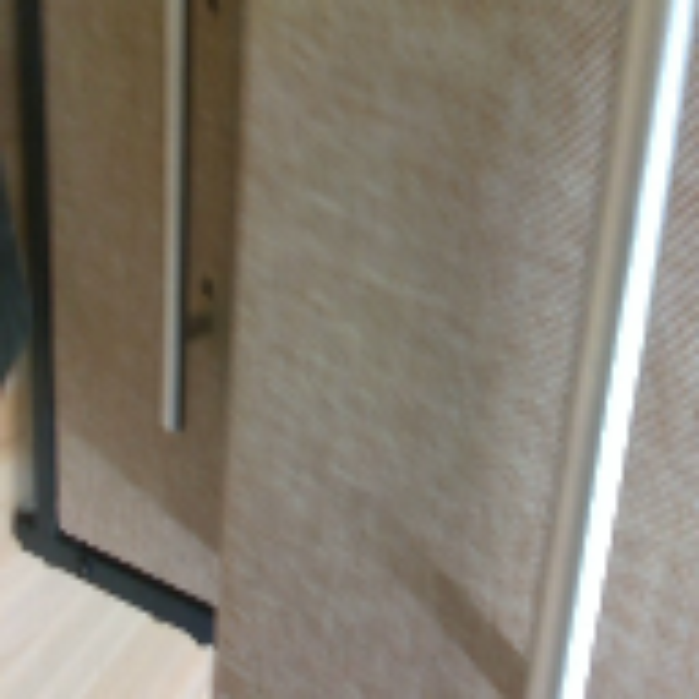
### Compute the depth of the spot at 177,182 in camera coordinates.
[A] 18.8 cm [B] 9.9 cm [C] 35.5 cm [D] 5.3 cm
C

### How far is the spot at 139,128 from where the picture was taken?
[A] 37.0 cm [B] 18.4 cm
A

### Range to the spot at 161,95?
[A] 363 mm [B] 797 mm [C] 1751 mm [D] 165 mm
A

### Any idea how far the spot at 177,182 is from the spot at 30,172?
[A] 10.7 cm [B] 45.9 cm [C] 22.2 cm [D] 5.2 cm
A

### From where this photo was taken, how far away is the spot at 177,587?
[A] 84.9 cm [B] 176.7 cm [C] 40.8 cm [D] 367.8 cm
C

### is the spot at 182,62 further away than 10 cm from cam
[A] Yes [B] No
A

